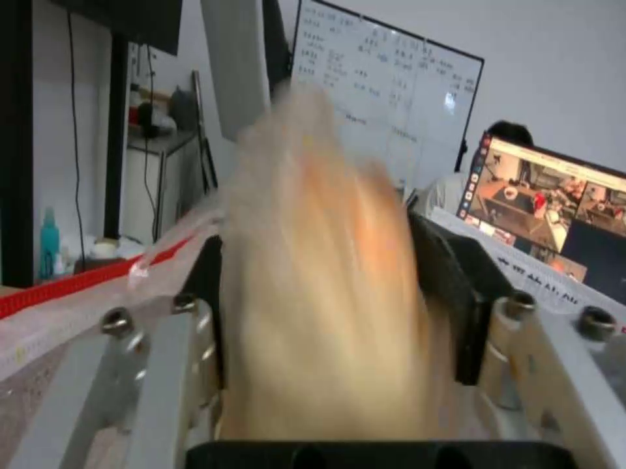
> Please report the distance between the lens and the spot at pixel (90, 57). (in centimeters)
It's 102 centimetres away.
> From this vantage point, how far off is the spot at pixel (540, 61)? (in centimeters)
It's 288 centimetres away.
> Depth-wise, how much farther is the spot at pixel (464, 67) than the spot at pixel (550, 249)? (in centimeters)
My estimate is 173 centimetres.
